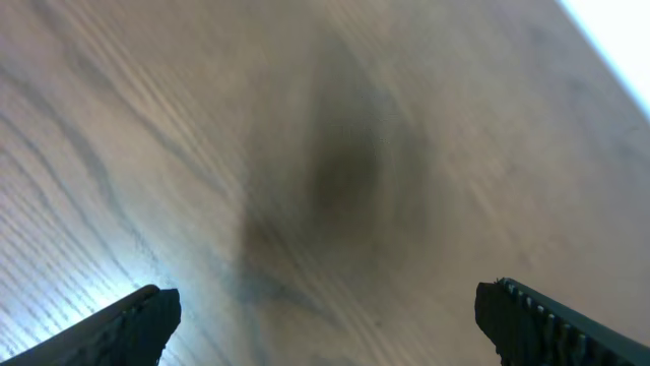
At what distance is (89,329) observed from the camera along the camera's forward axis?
0.066 m

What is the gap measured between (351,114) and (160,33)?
17.6 cm

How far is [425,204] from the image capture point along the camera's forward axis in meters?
0.319

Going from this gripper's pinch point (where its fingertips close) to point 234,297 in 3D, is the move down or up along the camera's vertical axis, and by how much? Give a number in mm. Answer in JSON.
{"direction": "down", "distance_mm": 52}

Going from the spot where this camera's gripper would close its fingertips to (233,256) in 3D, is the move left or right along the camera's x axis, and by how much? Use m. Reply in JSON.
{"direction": "left", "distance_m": 0.071}

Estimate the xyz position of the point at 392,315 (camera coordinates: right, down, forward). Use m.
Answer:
(0.057, 0.114, 0.285)

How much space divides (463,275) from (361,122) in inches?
6.96

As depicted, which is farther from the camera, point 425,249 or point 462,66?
point 462,66

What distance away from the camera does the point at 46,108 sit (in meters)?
0.233

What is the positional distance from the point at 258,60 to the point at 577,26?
457 millimetres

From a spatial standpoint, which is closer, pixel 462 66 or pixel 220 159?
pixel 220 159

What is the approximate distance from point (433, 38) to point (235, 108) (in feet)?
0.774

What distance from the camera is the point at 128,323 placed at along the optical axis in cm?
7.6

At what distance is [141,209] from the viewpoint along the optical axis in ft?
0.787

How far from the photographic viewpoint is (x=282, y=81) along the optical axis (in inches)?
11.63

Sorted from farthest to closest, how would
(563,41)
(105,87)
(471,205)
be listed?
(563,41), (471,205), (105,87)

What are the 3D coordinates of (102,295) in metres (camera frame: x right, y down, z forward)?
(-0.153, 0.076, 0.223)

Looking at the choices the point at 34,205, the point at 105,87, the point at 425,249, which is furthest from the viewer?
the point at 425,249

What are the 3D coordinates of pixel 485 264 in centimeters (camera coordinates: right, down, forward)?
(15.9, 8.1, 32.7)

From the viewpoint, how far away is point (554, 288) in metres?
0.350

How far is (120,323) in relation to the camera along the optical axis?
73 millimetres

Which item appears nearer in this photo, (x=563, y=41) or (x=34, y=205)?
(x=34, y=205)

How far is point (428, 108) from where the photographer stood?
343 mm

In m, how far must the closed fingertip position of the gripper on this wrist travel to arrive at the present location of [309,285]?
0.180

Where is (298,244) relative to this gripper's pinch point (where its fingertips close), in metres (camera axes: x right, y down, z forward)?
(-0.023, 0.016, 0.176)

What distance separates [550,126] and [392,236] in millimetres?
264

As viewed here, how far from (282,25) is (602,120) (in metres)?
0.434
